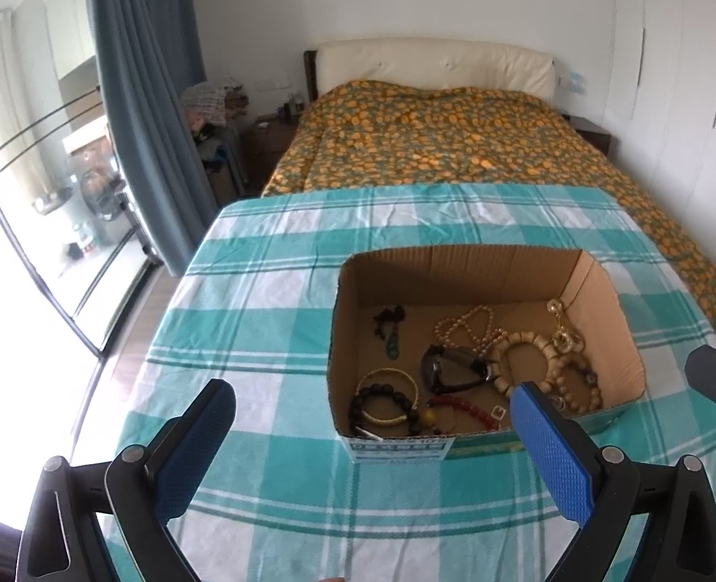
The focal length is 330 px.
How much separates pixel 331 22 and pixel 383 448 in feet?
7.946

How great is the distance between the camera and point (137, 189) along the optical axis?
133.4cm

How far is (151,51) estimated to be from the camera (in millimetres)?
1079

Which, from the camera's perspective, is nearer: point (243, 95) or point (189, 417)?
point (189, 417)

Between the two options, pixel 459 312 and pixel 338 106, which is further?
pixel 338 106

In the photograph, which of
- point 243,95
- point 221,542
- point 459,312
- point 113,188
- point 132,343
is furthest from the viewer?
point 243,95

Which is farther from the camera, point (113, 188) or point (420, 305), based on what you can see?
point (113, 188)

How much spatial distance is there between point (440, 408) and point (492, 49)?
2.335 m

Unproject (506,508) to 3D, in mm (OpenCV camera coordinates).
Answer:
(135, 202, 234)

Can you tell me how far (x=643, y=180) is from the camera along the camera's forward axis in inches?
64.79

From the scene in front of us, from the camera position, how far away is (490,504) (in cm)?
24.1

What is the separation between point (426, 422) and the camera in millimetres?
294

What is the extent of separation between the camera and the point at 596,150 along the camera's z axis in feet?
4.627

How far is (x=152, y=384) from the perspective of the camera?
1.193 feet

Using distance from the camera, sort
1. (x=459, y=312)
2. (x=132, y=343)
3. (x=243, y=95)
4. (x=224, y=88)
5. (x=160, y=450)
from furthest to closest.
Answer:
(x=243, y=95) > (x=224, y=88) > (x=132, y=343) > (x=459, y=312) > (x=160, y=450)

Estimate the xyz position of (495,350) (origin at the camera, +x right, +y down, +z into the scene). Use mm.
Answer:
(152, 66, 340)

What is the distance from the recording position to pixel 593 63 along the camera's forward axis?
1.632 m

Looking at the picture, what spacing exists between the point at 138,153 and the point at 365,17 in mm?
1653

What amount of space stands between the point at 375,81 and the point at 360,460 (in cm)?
208.1

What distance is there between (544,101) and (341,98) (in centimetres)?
145.0

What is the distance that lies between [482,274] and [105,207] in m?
2.434

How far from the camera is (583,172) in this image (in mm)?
1239

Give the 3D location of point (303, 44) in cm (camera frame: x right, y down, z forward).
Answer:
(-39.6, -169.8, 180.1)
